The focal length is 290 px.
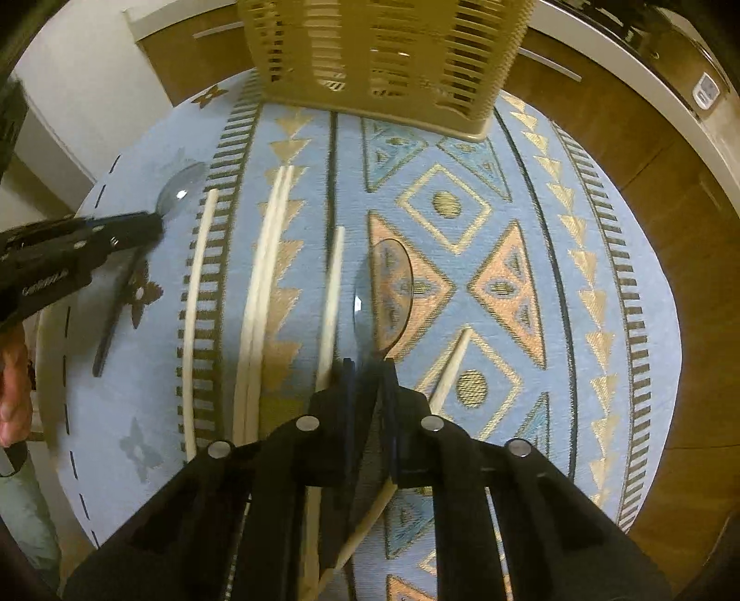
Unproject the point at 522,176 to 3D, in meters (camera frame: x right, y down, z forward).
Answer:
(0.102, -0.084, 0.158)

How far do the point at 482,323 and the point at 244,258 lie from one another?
0.417ft

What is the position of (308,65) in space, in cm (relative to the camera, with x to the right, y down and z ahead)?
(-4.1, -15.6, 13.7)

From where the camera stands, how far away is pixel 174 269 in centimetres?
13.9

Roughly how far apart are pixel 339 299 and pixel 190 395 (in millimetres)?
94

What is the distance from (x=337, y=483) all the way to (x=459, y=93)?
0.198m

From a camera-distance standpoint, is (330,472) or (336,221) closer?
(330,472)

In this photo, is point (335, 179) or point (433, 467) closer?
point (433, 467)

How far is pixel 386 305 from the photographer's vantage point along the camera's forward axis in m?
0.134

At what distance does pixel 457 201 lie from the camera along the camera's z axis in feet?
0.494

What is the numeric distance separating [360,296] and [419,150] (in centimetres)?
10.3

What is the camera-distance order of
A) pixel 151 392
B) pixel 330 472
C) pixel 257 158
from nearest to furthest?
1. pixel 330 472
2. pixel 151 392
3. pixel 257 158

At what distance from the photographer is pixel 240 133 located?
0.168m

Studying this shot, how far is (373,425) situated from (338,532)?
0.061m

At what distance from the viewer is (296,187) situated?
152 mm

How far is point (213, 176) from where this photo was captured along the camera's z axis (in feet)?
0.515

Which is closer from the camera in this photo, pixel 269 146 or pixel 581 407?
pixel 581 407

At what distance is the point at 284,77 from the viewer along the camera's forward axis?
0.152 m

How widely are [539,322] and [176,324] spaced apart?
19.7 cm

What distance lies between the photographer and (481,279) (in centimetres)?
13.9

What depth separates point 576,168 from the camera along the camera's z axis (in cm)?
16.6

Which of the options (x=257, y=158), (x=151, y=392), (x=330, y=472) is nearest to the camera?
(x=330, y=472)

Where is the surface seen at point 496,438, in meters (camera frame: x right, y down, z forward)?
(0.062, 0.067, 0.118)
